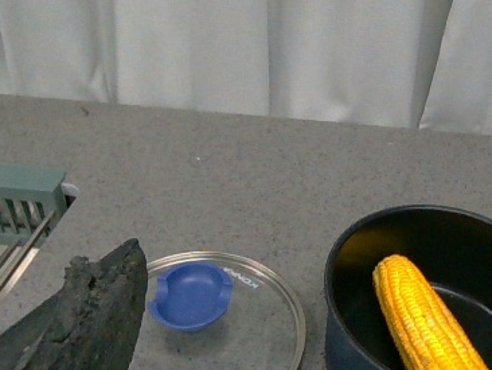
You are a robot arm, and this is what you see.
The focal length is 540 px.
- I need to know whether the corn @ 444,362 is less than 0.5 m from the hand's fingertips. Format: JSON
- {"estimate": true}
